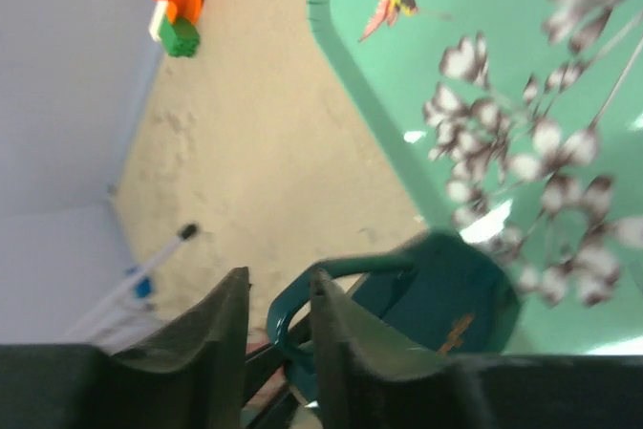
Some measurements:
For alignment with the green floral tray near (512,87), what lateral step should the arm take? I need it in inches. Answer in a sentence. For the fingers to line up with the green floral tray near (512,87), the hand should shift 5.5 inches right.
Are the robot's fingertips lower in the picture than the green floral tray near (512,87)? Yep.
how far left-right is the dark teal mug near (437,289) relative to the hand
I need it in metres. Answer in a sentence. The off-center distance of the dark teal mug near (437,289) from the gripper centerline is 0.075 metres right.
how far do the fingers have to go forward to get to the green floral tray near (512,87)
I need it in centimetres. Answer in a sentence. The forward distance from the fingertips along the tool axis to the green floral tray near (512,87) is 14.4 centimetres.
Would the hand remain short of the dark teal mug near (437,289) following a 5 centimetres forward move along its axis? nope
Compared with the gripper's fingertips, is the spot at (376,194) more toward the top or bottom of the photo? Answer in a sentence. The spot at (376,194) is nearer the top of the photo than the gripper's fingertips.
